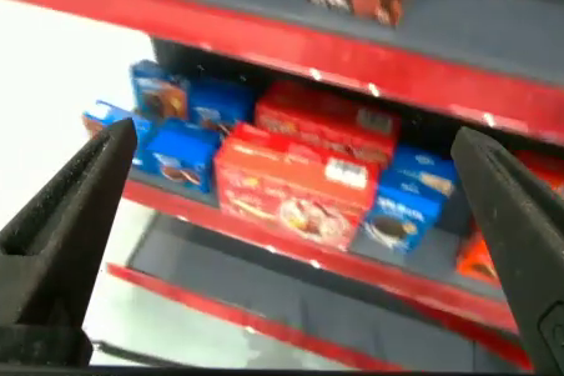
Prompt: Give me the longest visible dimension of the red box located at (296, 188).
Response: It measures roughly 23.5 centimetres.

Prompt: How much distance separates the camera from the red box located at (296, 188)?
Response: Around 60.4 centimetres.

